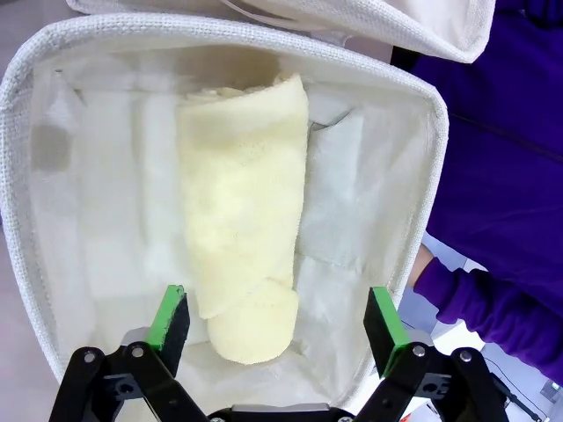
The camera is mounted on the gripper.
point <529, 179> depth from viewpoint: 10.9 inches
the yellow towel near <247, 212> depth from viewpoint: 7.6 inches
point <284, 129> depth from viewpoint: 7.0 inches
